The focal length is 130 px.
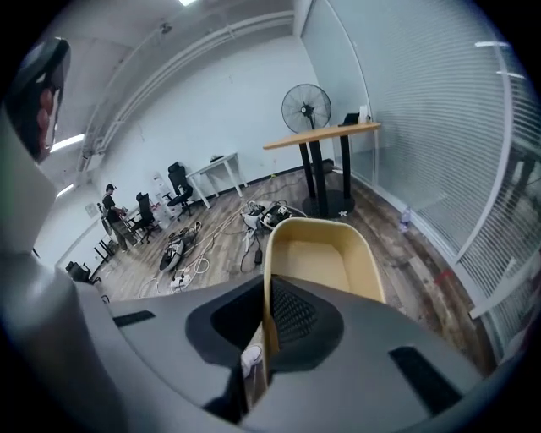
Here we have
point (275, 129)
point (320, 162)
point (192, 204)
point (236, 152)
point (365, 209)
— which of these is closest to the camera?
point (320, 162)

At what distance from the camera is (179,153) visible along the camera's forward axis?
2193 mm

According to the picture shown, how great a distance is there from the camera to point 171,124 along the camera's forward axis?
1852mm

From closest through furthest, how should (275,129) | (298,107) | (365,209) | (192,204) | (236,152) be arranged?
(365,209) < (298,107) < (275,129) < (236,152) < (192,204)

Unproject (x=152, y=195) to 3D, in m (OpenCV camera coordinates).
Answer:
(-2.906, -0.431, 2.453)

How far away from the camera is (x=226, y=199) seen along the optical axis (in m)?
2.369

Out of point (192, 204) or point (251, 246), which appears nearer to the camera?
point (251, 246)

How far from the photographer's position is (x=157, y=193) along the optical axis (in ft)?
8.029

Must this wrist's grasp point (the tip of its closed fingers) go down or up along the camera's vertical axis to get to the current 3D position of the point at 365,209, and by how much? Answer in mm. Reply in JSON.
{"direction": "up", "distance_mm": 90}

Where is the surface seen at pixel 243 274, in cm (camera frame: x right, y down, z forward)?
(-20.5, 46.7, 90.6)

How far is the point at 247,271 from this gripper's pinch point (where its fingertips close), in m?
0.920

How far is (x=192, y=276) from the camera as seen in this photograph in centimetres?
101.8

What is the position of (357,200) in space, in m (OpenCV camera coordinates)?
(0.906, -0.138, 1.170)

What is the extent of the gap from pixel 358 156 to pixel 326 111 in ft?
2.946

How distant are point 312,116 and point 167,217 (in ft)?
11.860

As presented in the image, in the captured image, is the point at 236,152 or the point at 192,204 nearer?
the point at 236,152

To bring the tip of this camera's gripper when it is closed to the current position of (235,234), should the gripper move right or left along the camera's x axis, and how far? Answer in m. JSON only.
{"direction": "left", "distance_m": 0.380}

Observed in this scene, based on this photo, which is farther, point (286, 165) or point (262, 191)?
point (286, 165)

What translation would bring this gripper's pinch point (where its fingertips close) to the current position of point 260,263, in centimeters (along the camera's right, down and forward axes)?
(-7.0, 33.4, 83.6)

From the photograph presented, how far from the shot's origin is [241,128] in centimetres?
200.3

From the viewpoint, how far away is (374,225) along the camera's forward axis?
2.828 ft

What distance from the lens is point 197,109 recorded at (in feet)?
5.782

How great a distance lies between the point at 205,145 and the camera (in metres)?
2.149

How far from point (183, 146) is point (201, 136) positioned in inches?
18.42

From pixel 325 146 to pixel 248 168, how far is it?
152.4 centimetres

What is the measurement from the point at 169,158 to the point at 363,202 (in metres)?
3.509

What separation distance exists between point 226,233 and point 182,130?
2304mm
